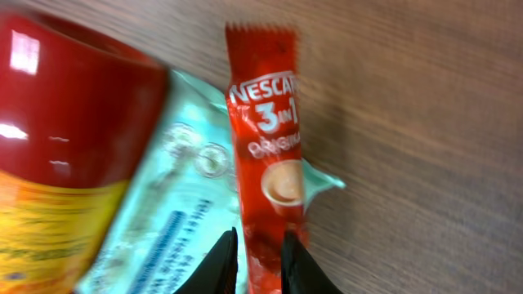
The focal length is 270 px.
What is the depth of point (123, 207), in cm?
11.2
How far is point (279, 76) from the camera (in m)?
0.09
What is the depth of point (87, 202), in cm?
10.0
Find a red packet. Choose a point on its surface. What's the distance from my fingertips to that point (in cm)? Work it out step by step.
Where the fingertips would meet: pixel (258, 243), depth ≈ 9.5 cm
Red packet: pixel (260, 97), depth ≈ 9.2 cm
Ahead = object depth - fingertip depth = 9.2 - 9.5 = -0.3 cm
Right of the fingertips ≈ 0.1 cm
Down from the fingertips ≈ -5.2 cm
Total distance = √(ahead² + right² + down²) = √((-0.3)² + 0.1² + (-5.2)²) = 5.2 cm
